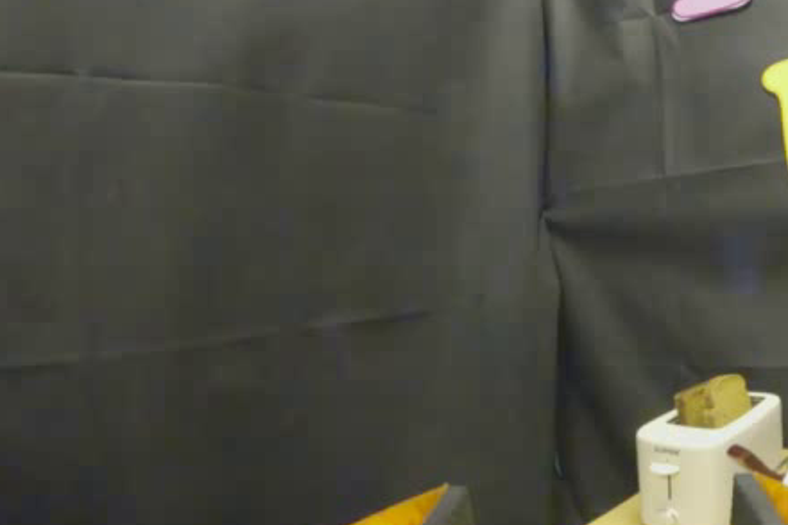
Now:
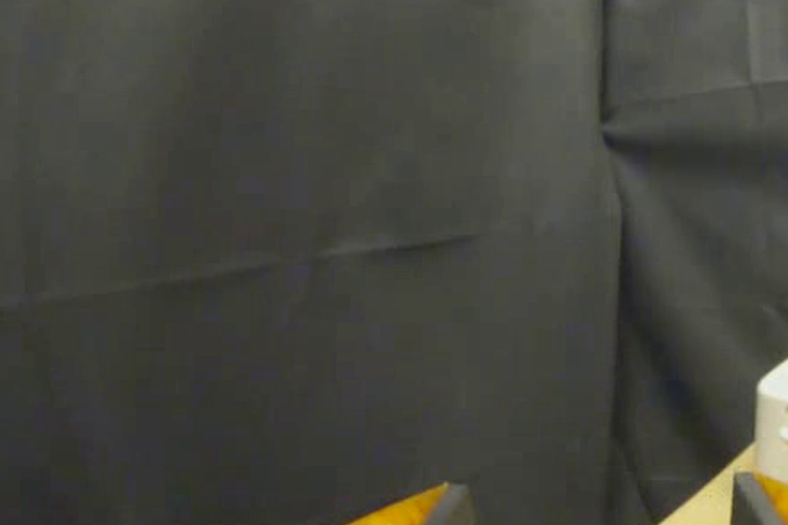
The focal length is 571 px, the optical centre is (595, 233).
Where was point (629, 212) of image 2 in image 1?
[566, 286]
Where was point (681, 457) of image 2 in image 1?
[613, 486]
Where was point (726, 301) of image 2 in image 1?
[647, 361]
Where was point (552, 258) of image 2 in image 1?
[497, 326]
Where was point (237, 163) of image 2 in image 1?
[243, 256]
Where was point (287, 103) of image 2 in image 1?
[279, 208]
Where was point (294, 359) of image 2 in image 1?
[287, 403]
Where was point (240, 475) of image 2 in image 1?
[245, 490]
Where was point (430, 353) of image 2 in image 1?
[394, 402]
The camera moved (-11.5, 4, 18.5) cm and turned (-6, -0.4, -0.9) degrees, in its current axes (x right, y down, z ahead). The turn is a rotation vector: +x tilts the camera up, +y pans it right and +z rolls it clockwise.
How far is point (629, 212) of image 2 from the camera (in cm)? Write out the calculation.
In image 1: (566, 286)
Lens distortion: small
Without the rotation = (566, 286) rotated by (6, 0.4, 0.9) degrees = (570, 226)
Disparity in x = 570 - 629 = -59 px
Pixels from centre = 570 - 595 = -25 px
Depth = (focal length * move right - pixels from centre * move ahead) / disparity = (571 * (-11.5) - (-25) * 18.5) / (-59) = (-6566.5 - (-462.5)) / (-59) = -6104 / (-59) = 103.5 cm
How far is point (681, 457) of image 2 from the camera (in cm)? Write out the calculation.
In image 1: (613, 486)
Lens distortion: too large to triangulate
Estimated depth: about 104.2 cm
